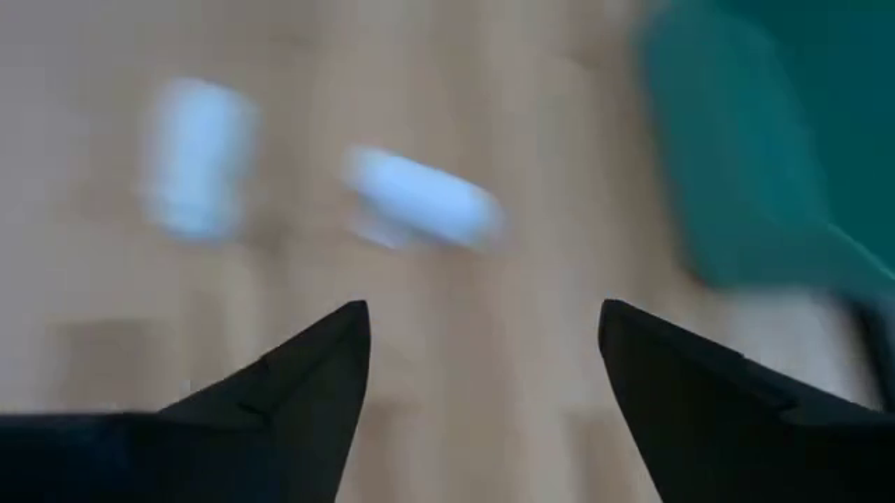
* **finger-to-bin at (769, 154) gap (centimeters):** 38.6
